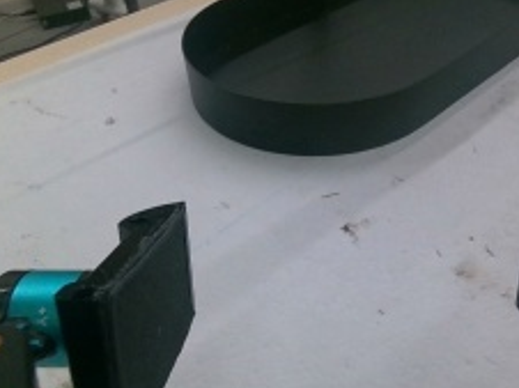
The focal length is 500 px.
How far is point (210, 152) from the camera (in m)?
0.257
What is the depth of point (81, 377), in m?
0.072
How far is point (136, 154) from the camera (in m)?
0.257
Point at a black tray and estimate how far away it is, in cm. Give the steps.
Pixel: (334, 53)
Opposite edges: (184, 53), (517, 53)
Span in pixels = 517 - 184 = 333 px
Real span ≈ 20.0 cm
Distance from the camera = focal length * real span / span in pixels = 500 * 20.0 / 333 = 30.0 cm
